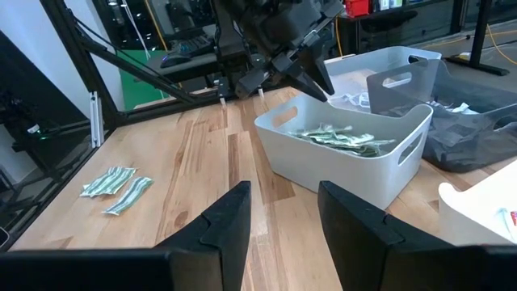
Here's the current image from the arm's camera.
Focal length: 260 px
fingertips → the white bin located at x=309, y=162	20.8 cm.
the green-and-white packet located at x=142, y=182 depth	45.0 cm.
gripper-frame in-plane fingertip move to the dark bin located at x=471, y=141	Right by 24.1 cm, down by 5.0 cm.
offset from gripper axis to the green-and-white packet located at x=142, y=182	Left by 21.9 cm, down by 16.1 cm.
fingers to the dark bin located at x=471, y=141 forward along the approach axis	20.0 cm.
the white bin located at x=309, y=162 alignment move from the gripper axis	Right by 4.5 cm, down by 7.3 cm.
